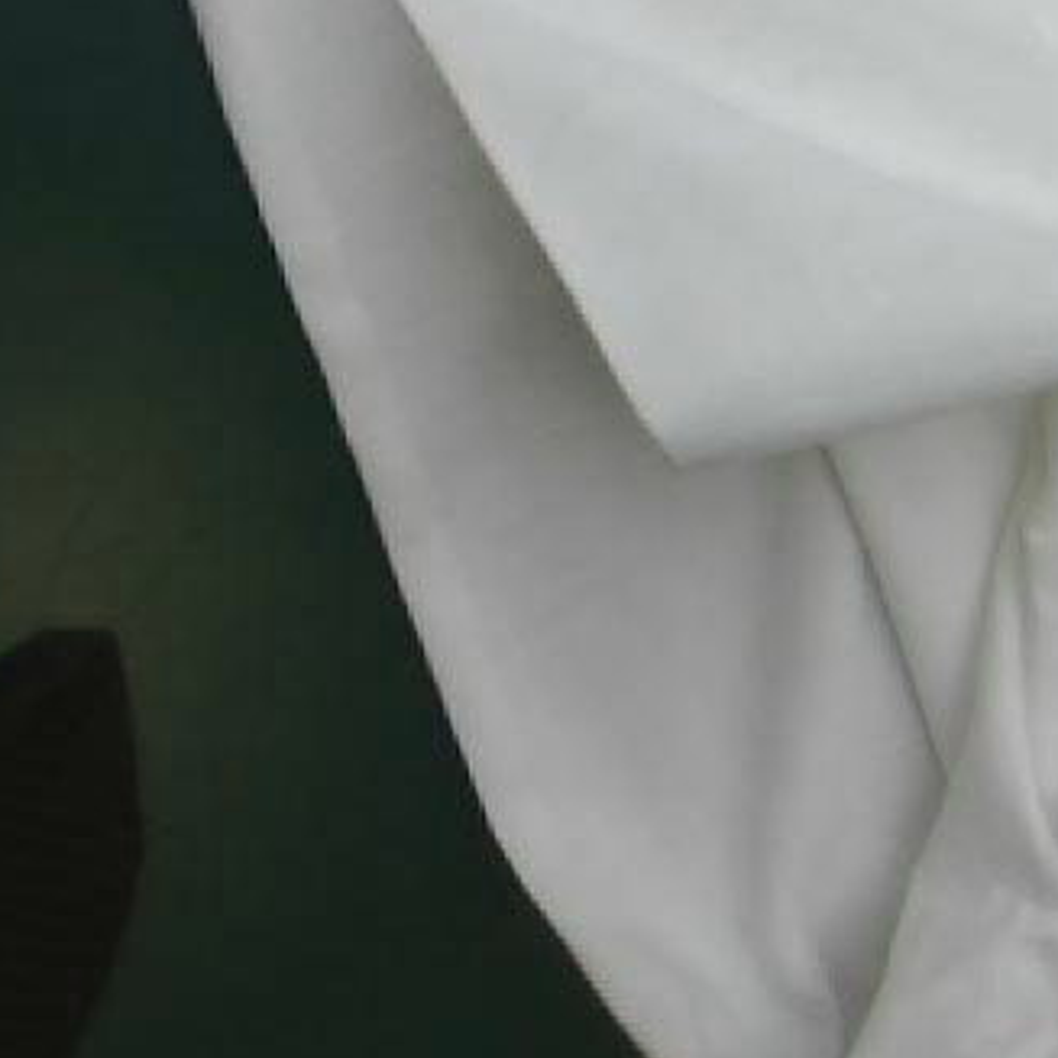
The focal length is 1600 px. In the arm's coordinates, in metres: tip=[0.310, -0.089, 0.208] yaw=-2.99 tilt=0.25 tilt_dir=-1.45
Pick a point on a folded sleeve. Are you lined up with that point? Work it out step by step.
Folded sleeve: pixel (787, 173)
Where the gripper would land: (678, 477)
Offset right in the picture ~ 0.017 m
Offset up in the picture ~ 0.039 m
Picture right, in the arm's axes = (cos(yaw), sin(yaw)) = (cos(-2.99), sin(-2.99)) = (-0.989, -0.151)
Picture up, in the arm's axes = (-sin(yaw), cos(yaw)) = (0.151, -0.989)
Move = offset right * picture right + offset up * picture up = 0.017 * (-0.989, -0.151) + 0.039 * (0.151, -0.989) = (-0.011, -0.041) m
New position = tip + move = (0.310, -0.089) + (-0.011, -0.041) = (0.299, -0.130) m
Distance to move = sqrt((-0.011)**2 + (-0.041)**2) = 0.042 m
Lined up (within 0.02 m)? 0.042 >= 0.02, so no
